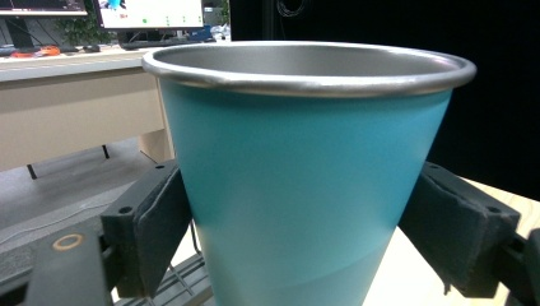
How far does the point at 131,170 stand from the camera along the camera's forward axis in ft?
6.071

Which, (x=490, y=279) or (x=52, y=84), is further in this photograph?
(x=52, y=84)

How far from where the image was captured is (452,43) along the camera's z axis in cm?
79.1

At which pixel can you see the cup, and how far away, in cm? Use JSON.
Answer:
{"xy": [306, 179], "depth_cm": 5.4}

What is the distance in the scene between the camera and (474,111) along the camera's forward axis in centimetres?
79.2

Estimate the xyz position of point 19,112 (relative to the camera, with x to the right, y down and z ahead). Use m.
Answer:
(-1.043, -0.169, 1.143)

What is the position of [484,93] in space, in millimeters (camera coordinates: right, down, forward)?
(596, -166, 762)

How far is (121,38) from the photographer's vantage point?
1.656 m

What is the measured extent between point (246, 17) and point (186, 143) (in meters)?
1.356

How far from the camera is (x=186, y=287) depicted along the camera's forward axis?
234mm

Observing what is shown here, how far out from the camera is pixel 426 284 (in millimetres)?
277

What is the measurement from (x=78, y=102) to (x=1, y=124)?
0.279 m

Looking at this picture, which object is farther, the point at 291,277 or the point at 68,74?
the point at 68,74

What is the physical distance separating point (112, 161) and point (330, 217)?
2.218 m

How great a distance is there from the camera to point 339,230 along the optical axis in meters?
0.062

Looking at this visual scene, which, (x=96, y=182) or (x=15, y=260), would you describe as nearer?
(x=15, y=260)

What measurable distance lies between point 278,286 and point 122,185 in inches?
72.84

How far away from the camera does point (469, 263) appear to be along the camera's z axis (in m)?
0.068
